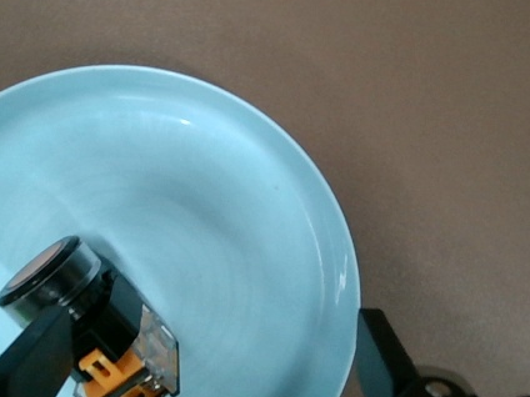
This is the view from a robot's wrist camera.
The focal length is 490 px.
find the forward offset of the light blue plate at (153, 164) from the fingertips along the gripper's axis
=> About 3.8 cm along the axis.
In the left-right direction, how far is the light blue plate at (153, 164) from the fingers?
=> My estimate is 2.7 cm to the left.
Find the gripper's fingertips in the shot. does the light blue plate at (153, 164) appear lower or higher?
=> The light blue plate at (153, 164) is higher in the shot.
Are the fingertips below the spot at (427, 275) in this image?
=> Yes.
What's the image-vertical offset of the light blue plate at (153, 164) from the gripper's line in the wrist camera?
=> Move 5.4 cm up.
